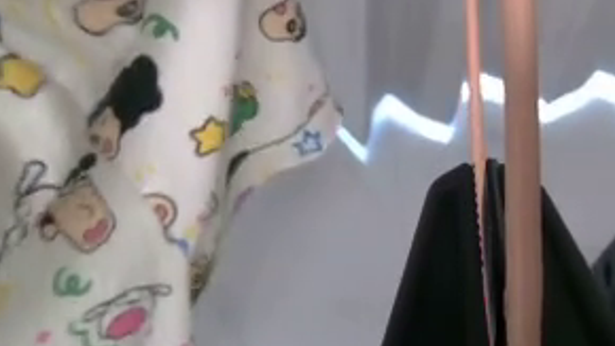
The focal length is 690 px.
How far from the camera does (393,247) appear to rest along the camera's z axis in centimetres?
116.3

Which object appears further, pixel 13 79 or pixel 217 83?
pixel 217 83

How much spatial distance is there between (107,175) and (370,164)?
0.90 metres

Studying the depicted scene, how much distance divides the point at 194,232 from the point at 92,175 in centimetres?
8.0

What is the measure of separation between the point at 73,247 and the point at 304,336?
30.34 inches

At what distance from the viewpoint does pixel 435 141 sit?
1254mm

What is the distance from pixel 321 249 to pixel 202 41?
2.761 feet

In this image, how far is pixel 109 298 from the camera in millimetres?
395

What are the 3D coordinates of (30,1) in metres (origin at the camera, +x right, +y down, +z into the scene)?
(-0.095, -0.060, 0.260)

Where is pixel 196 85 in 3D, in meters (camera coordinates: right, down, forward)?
(-0.054, -0.044, 0.358)

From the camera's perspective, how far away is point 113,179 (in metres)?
0.37

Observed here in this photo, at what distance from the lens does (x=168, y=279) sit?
0.42 meters

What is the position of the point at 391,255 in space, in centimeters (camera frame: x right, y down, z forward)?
(14.5, 14.0, 115.7)

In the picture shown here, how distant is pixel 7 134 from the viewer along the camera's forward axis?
0.26 m

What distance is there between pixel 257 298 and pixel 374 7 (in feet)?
1.63

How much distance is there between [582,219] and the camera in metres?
1.18

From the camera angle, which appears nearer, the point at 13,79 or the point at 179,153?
the point at 13,79

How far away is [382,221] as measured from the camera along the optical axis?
118.4 centimetres

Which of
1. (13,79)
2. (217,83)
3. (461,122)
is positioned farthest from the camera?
(461,122)

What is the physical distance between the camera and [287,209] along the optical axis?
119.9 cm

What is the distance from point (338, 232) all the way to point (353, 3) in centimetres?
38.3

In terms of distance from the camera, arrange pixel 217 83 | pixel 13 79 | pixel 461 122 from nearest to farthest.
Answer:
1. pixel 13 79
2. pixel 217 83
3. pixel 461 122
